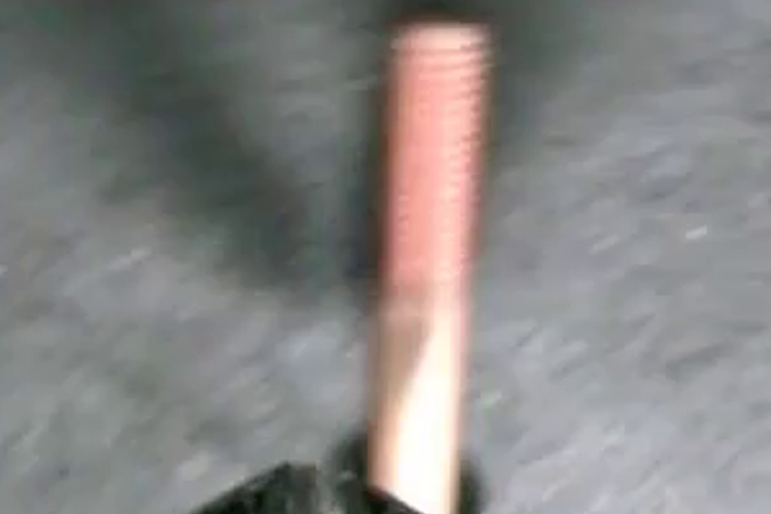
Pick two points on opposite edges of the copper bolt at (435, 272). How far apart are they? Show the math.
Physical size ≈ 1.1 cm
Edges: (379, 269), (468, 275)
Size in pixels = √((468 - 379)² + (275 - 269)²) = 89 px
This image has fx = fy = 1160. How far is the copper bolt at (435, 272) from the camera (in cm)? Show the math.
Depth = focal length × physical size / size in pixels = 1160 × 1.1 / 89 = 14.3 cm
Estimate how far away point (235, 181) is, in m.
0.136
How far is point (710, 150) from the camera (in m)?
0.134
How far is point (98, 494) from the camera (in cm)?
15.5
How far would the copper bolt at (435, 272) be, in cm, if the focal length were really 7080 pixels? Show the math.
Depth = focal length × physical size / size in pixels = 7080 × 1.1 / 89 = 87.5 cm
